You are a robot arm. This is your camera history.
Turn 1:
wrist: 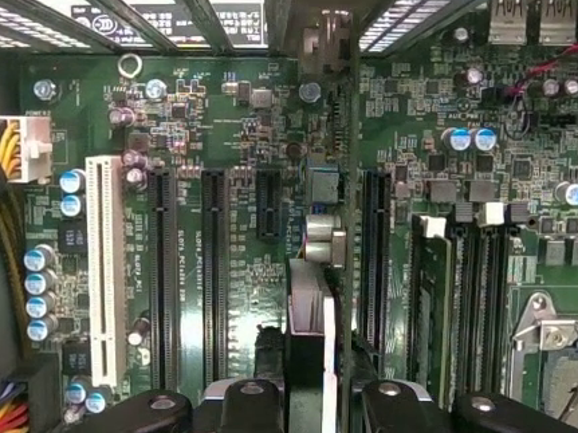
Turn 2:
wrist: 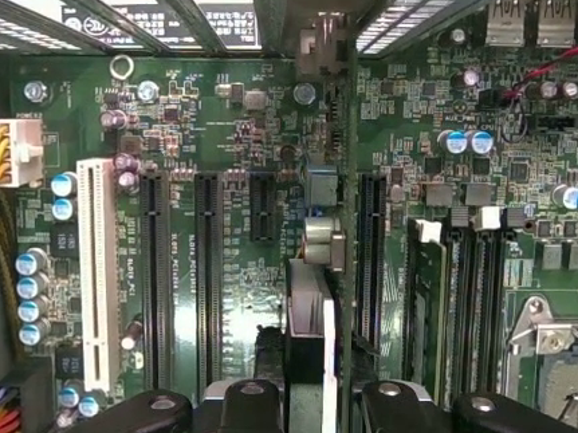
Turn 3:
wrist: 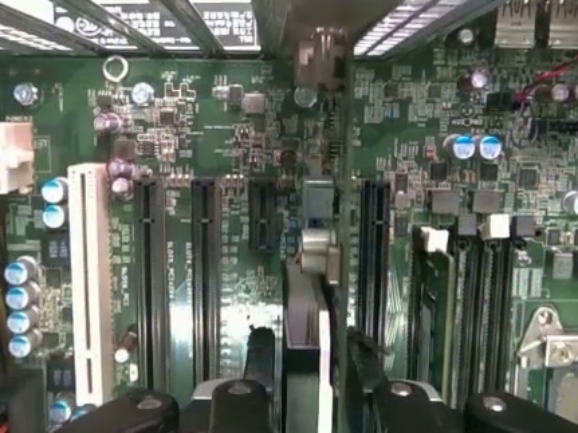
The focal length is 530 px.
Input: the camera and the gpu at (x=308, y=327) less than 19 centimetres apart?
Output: yes
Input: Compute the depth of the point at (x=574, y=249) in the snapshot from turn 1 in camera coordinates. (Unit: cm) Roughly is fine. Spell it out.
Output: twenty centimetres
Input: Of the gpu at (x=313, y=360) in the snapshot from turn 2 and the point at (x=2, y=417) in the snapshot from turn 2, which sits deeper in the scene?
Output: the point at (x=2, y=417) in the snapshot from turn 2
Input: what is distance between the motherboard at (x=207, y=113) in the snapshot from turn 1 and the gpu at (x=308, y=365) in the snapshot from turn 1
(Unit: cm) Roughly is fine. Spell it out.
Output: eleven centimetres
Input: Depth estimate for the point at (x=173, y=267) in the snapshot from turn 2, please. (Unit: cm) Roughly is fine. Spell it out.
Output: twenty-one centimetres
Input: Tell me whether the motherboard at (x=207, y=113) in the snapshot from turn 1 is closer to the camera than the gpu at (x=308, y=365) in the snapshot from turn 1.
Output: no
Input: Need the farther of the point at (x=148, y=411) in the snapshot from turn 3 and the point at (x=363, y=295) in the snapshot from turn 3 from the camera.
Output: the point at (x=363, y=295) in the snapshot from turn 3
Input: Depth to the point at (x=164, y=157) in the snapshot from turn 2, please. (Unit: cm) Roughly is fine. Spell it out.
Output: twenty centimetres
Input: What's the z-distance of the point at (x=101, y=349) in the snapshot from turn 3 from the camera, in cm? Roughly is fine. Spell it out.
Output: nineteen centimetres
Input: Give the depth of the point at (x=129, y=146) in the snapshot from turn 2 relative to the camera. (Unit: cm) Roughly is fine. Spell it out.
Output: twenty centimetres
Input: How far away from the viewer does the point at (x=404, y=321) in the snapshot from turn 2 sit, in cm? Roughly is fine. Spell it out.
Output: twenty-one centimetres
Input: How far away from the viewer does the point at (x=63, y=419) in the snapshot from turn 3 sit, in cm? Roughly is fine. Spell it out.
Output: twenty centimetres
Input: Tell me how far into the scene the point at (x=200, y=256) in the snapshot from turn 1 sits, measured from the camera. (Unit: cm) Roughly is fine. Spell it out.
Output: twenty-one centimetres
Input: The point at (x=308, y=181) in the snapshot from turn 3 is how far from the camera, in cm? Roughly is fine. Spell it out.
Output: thirteen centimetres
